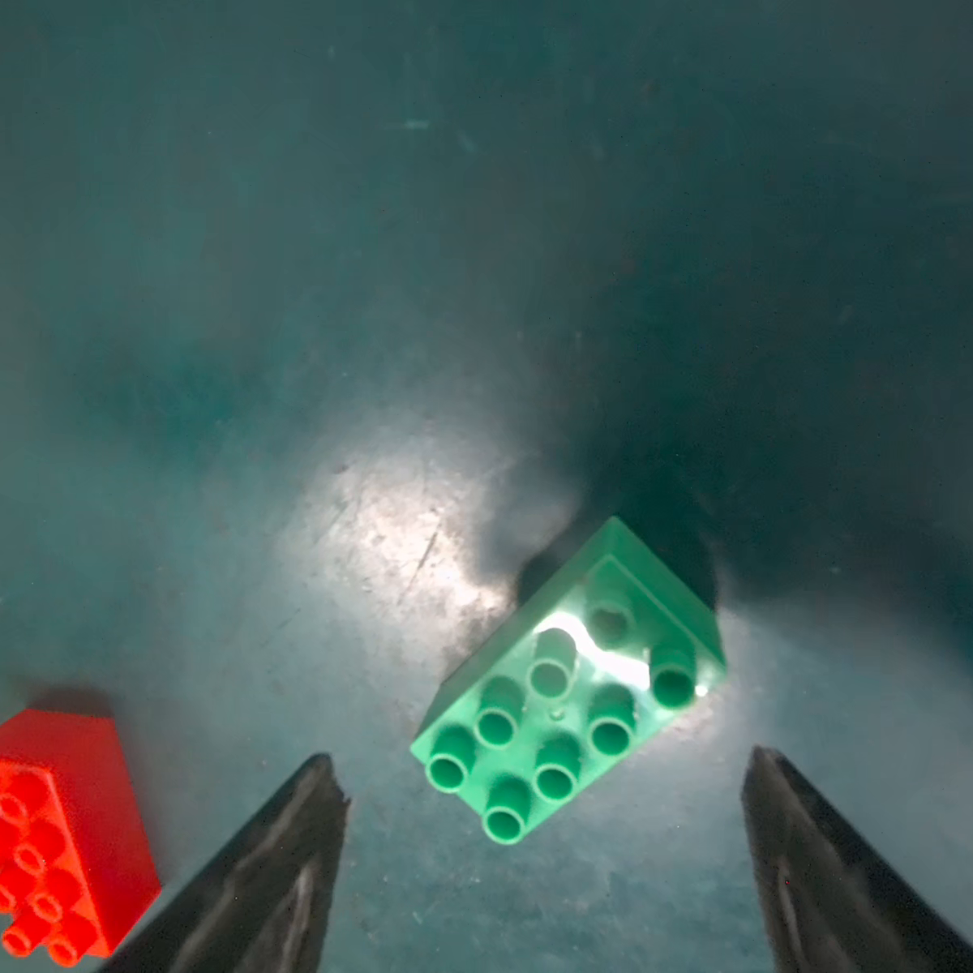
[request] The green brick: left or right of the hand?
[reply] right
[request] How far is it, along the gripper's heading, from the fingertips to the green brick, in m?
[reply] 0.016
